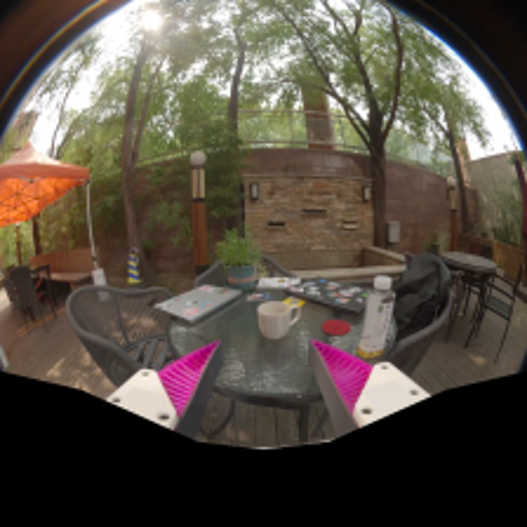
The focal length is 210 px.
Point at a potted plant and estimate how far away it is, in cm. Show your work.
Location: (241, 255)
Endpoints: (219, 258), (257, 258)
Size in pixels = 257 - 219 = 38 px
Real size ~ 17.4 cm
Depth = focal length * real size / size in pixels = 210 * 17.4 / 38 = 96.2 cm
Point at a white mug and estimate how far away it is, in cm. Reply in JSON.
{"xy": [276, 321], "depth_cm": 51.0}
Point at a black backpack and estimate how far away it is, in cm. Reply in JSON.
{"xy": [424, 288], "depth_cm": 63.3}
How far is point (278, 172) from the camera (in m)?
3.401
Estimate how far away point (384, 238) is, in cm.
355.4
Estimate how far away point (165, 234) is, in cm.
314.8
